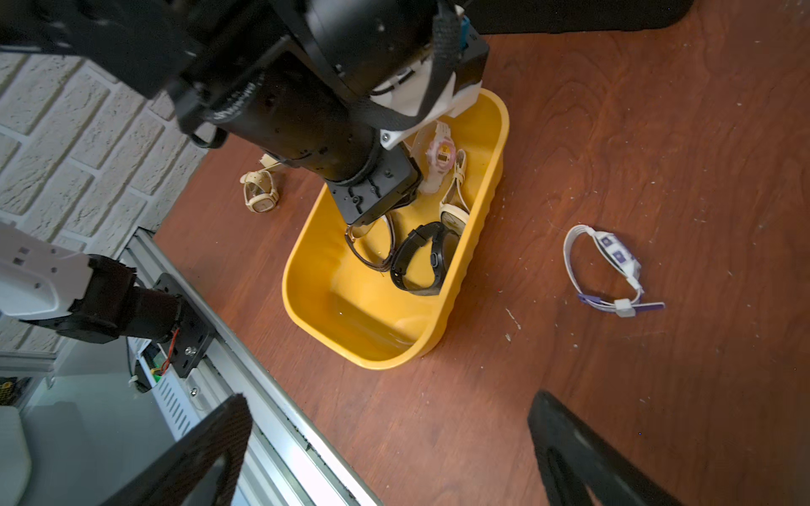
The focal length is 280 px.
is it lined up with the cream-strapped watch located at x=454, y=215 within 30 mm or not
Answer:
No.
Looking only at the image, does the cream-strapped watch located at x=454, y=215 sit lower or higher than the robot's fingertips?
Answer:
Higher.
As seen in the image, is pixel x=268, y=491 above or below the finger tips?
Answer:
Below.
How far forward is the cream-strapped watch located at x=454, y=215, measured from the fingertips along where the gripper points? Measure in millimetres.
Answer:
181
